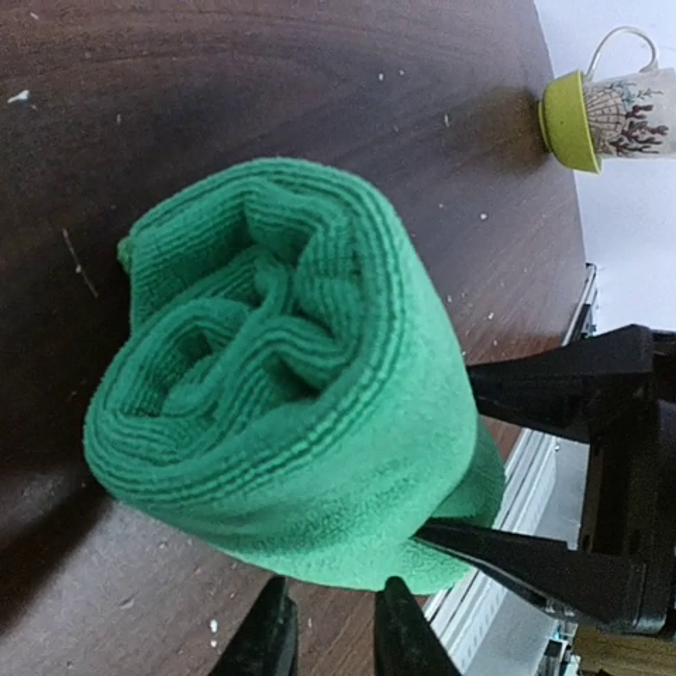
Along the gripper's own axes, the green towel near (283, 409) is offset from the fingertips by 0.9 cm left, 4.5 cm up and 0.5 cm forward.
